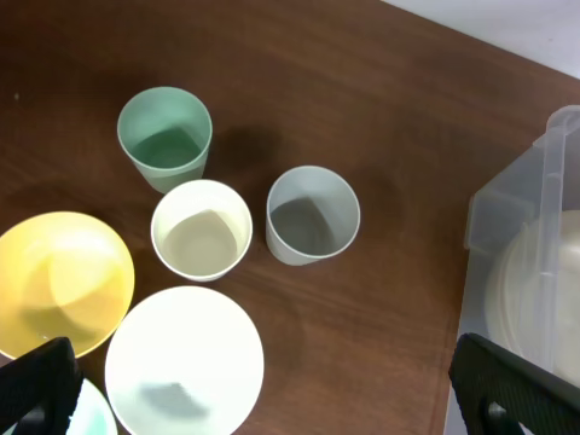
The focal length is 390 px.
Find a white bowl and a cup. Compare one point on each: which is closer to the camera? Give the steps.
White bowl: at (184, 366), depth: about 34.1 cm
Cup: at (312, 222), depth: about 39.6 cm
Depths: 34.1 < 39.6
Closer to the camera: white bowl
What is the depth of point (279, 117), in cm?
43.9
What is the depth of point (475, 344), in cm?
8.7
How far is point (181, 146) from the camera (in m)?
0.397
